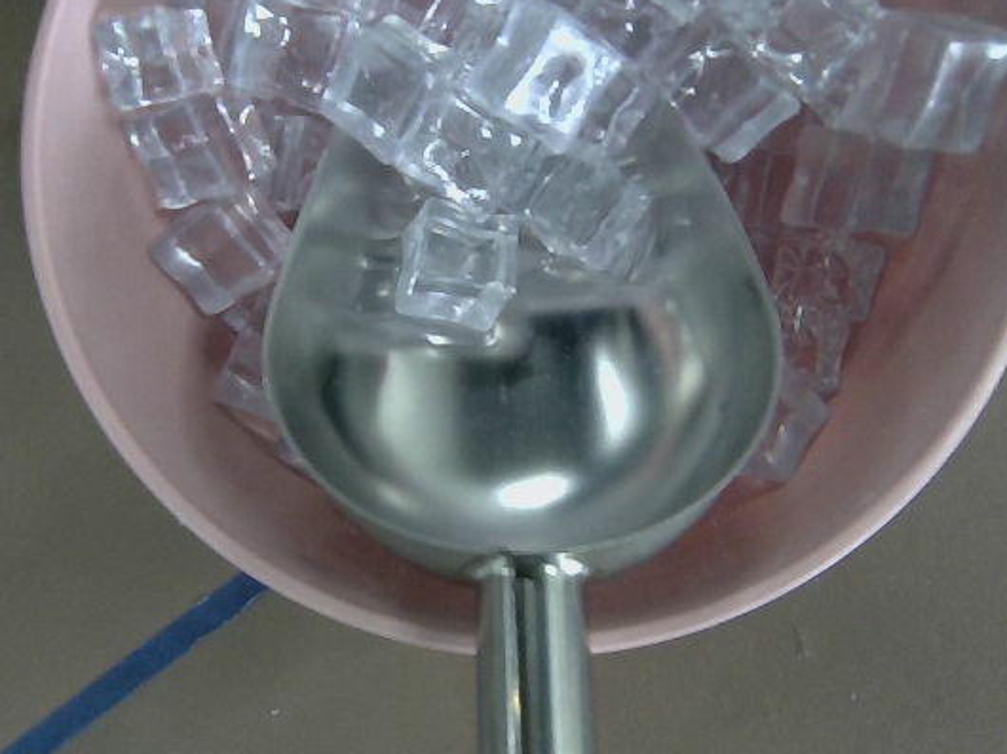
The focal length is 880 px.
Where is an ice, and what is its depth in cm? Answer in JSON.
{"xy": [154, 52], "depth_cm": 20.4}
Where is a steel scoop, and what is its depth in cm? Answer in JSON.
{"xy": [529, 460], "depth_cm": 15.9}
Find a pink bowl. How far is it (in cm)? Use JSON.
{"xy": [926, 361], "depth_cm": 18.2}
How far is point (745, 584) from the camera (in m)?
0.166
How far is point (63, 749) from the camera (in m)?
0.269
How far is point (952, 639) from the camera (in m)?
0.248
